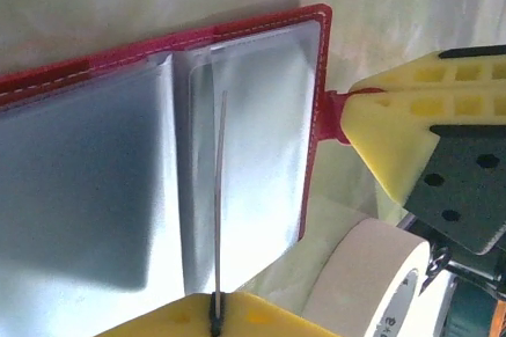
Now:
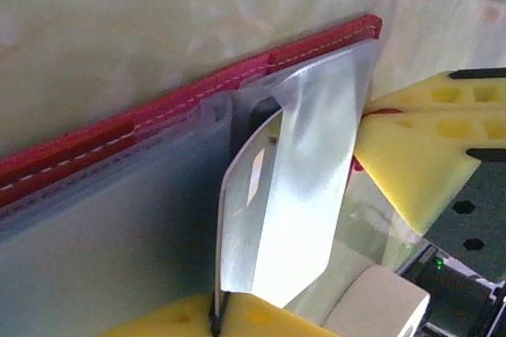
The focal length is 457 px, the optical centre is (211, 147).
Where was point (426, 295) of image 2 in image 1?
[423, 242]
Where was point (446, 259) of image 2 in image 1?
hidden
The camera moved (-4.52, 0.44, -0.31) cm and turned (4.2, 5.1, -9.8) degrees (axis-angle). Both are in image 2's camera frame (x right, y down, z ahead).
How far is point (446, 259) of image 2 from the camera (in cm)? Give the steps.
Match in image 1: hidden, so can't triangulate
Depth by eye ≈ 46.0 cm
